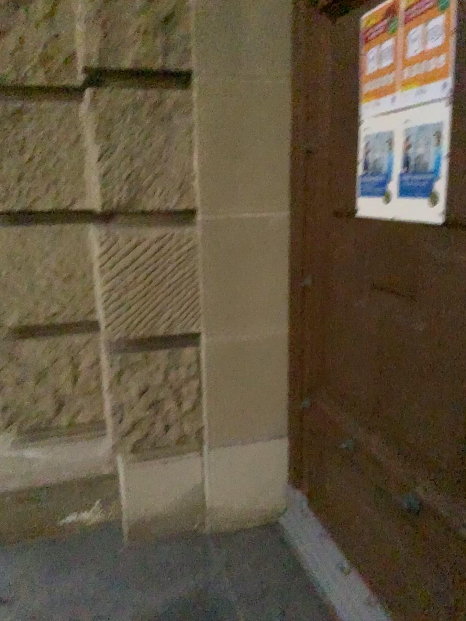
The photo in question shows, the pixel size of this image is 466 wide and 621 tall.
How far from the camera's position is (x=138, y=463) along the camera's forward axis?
227 centimetres

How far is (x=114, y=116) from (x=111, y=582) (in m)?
1.84

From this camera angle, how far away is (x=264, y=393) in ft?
7.52

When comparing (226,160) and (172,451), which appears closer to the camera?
(226,160)

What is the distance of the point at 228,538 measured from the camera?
234cm

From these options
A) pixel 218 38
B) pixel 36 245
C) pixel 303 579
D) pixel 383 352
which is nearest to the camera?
pixel 383 352

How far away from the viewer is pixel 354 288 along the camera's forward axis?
1791mm

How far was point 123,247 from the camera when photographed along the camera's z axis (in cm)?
200

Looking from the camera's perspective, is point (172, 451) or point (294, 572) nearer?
point (294, 572)

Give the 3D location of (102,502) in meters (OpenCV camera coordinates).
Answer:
(-0.62, 0.95, 2.46)

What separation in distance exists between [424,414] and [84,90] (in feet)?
5.93

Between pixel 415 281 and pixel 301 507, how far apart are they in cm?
137

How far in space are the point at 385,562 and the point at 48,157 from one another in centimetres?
203

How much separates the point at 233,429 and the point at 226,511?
418 mm

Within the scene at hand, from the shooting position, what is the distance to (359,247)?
1.74m

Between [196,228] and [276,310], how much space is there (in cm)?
50

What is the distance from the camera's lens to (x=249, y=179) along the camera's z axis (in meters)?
2.06

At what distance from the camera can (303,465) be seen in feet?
7.73

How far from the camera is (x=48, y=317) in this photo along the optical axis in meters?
2.34

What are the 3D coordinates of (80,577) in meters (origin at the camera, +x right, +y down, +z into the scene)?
(-0.63, 1.13, 2.13)

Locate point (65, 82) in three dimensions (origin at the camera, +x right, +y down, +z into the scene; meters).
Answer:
(-0.70, -0.93, 2.16)

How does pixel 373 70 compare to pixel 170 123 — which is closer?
pixel 373 70

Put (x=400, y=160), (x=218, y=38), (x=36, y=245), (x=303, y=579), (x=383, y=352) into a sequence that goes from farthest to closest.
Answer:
(x=36, y=245) > (x=303, y=579) > (x=218, y=38) > (x=383, y=352) > (x=400, y=160)
